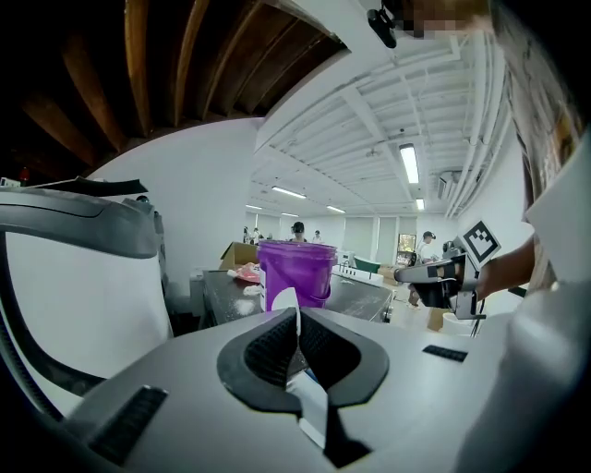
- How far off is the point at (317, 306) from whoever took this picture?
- 24.4 cm.
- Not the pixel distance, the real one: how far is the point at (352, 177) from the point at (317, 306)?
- Approximately 355.6 cm.
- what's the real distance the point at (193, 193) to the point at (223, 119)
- I get 86.8 cm.
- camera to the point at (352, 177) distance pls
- Close to 308.8 cm.
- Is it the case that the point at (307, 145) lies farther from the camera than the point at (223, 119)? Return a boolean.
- True
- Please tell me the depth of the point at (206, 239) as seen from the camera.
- Looks like 129.1 cm.
